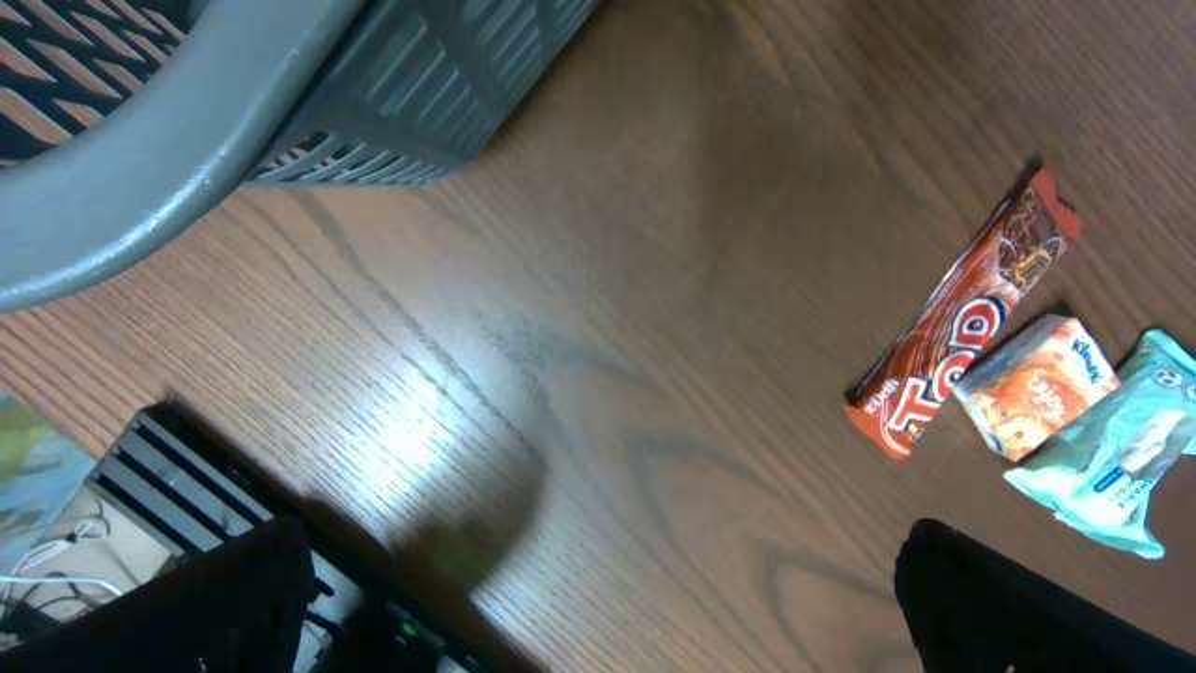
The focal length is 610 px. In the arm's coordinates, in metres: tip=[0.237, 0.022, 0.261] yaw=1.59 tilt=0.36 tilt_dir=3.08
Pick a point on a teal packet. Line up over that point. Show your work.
Teal packet: pixel (1090, 475)
Where the gripper would land: (588, 349)
Gap right in the image ≈ 0.281 m
Gap up in the image ≈ -0.065 m
Image right, in the arm's axes = (cos(yaw), sin(yaw)) = (cos(1.59), sin(1.59)) = (-0.019, 1.000)
Image up, in the arm's axes = (-sin(yaw), cos(yaw)) = (-1.000, -0.019)
Move = gap right * image right + gap up * image up = 0.281 * (-0.019, 1.000) + (-0.065) * (-1.000, -0.019) = (0.060, 0.282) m
New position = tip + move = (0.237, 0.022) + (0.060, 0.282) = (0.297, 0.304) m
Length of the move = sqrt(0.060^2 + 0.282^2) = 0.288 m
Already lined up (within 0.02 m)? 0.288 >= 0.02, so no
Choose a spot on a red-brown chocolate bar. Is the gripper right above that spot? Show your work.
Red-brown chocolate bar: pixel (1028, 232)
Where the gripper would land: (588, 349)
Gap right in the image ≈ 0.245 m
Gap up in the image ≈ 0.070 m
Image right, in the arm's axes = (cos(yaw), sin(yaw)) = (cos(1.59), sin(1.59)) = (-0.019, 1.000)
Image up, in the arm's axes = (-sin(yaw), cos(yaw)) = (-1.000, -0.019)
Move = gap right * image right + gap up * image up = 0.245 * (-0.019, 1.000) + 0.070 * (-1.000, -0.019) = (-0.075, 0.244) m
New position = tip + move = (0.237, 0.022) + (-0.075, 0.244) = (0.162, 0.266) m
Length of the move = sqrt((-0.075)^2 + 0.244^2) = 0.255 m
Lined up (within 0.02 m)? 0.255 >= 0.02, so no
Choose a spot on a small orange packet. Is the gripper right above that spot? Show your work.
Small orange packet: pixel (1028, 391)
Where the gripper would land: (588, 349)
Gap right in the image ≈ 0.244 m
Gap up in the image ≈ -0.018 m
Image right, in the arm's axes = (cos(yaw), sin(yaw)) = (cos(1.59), sin(1.59)) = (-0.019, 1.000)
Image up, in the arm's axes = (-sin(yaw), cos(yaw)) = (-1.000, -0.019)
Move = gap right * image right + gap up * image up = 0.244 * (-0.019, 1.000) + (-0.018) * (-1.000, -0.019) = (0.013, 0.244) m
New position = tip + move = (0.237, 0.022) + (0.013, 0.244) = (0.250, 0.266) m
Length of the move = sqrt(0.013^2 + 0.244^2) = 0.244 m
Lined up (within 0.02 m)? 0.244 >= 0.02, so no
